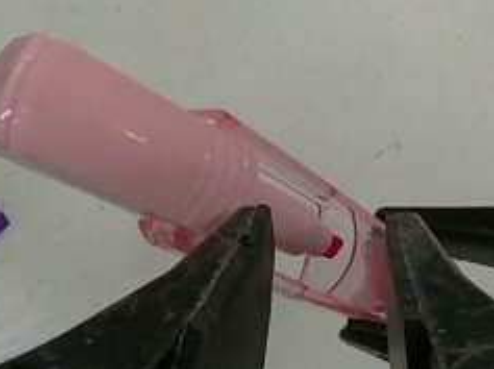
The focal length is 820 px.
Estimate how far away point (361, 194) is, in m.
0.383
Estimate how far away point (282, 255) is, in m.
0.161
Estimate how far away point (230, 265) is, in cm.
11.2
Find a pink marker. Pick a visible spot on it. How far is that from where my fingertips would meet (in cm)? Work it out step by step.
Where the fingertips would meet: pixel (325, 229), depth ≈ 14.9 cm
Pink marker: pixel (59, 113), depth ≈ 12.4 cm
Forward = object depth - fingertip depth = 12.4 - 14.9 = -2.5 cm
Right of the fingertips ≈ -4.0 cm
Down from the fingertips ≈ -2.0 cm
Straight-line distance = √(forward² + right² + down²) = √((-2.5)² + (-4.0)² + (-2.0)²) = 5.1 cm
